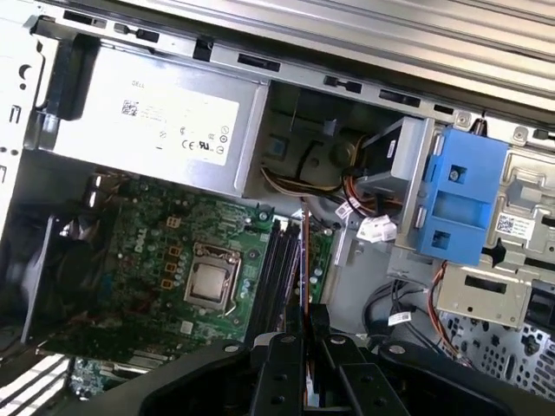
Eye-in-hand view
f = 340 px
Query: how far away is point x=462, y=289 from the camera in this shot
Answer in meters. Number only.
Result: 0.228
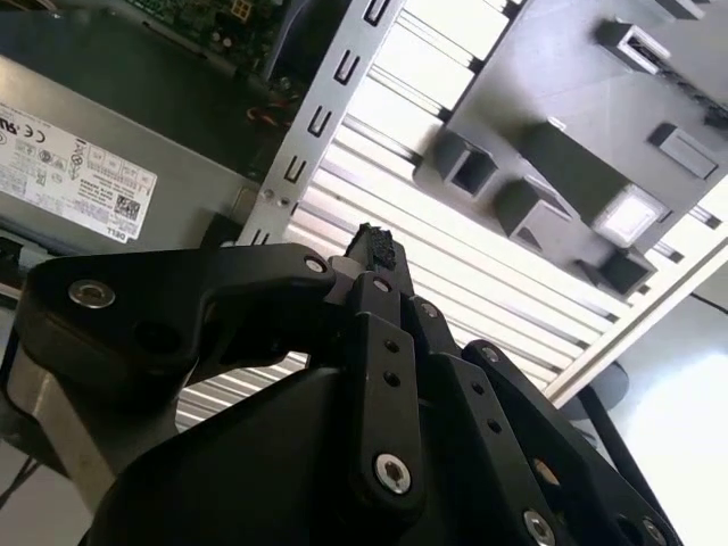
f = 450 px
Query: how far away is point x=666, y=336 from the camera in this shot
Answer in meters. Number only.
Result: 1.515
